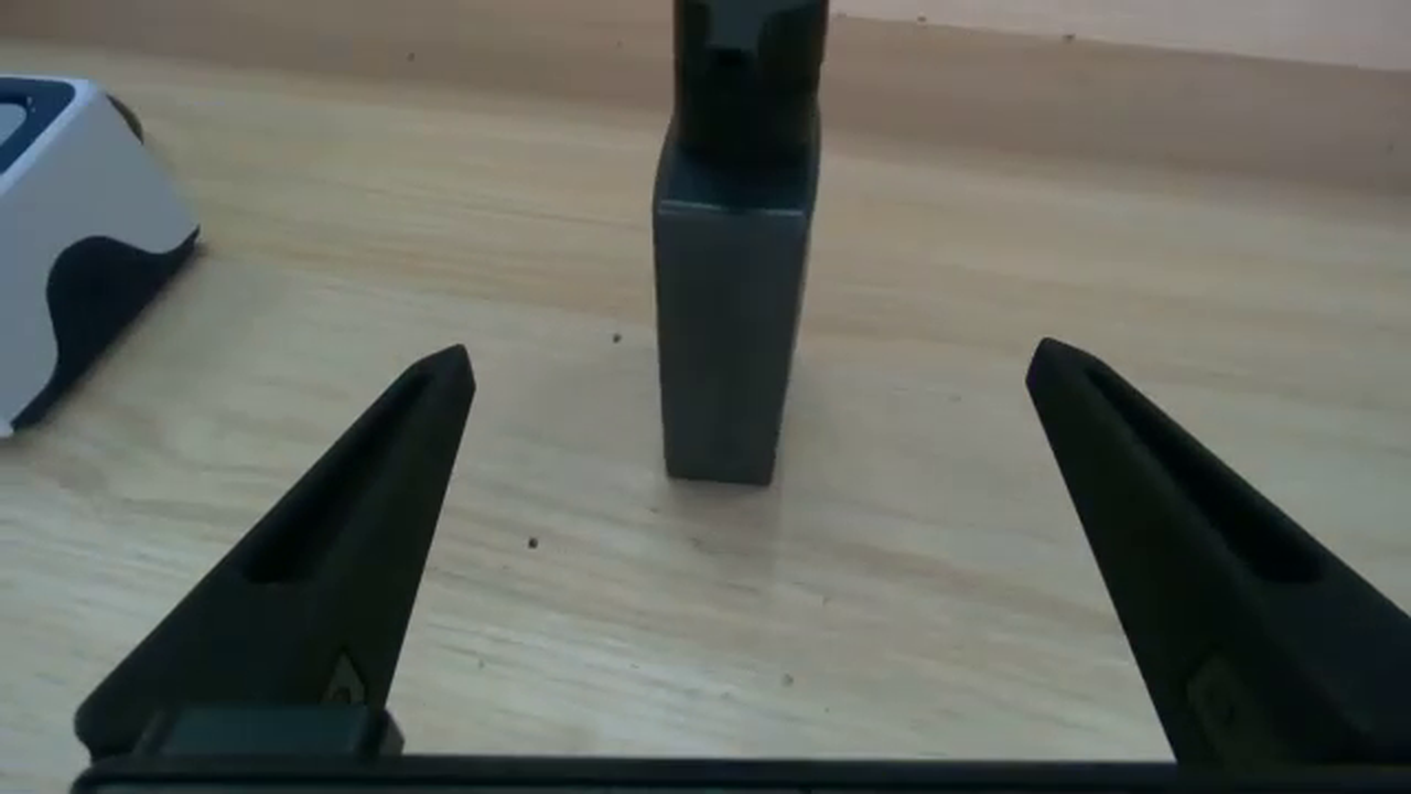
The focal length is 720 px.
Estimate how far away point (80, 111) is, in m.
0.237
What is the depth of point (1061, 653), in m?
0.199
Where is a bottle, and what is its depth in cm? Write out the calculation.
Pixel: (739, 287)
Edges: (654, 230), (807, 245)
Size in pixels = √((807 − 654)² + (245 − 230)²) = 154 px
Physical size ≈ 3.3 cm
Depth = focal length × physical size ÷ size in pixels = 720 × 3.3 ÷ 154 = 15.4 cm
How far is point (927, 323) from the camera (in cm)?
28.6
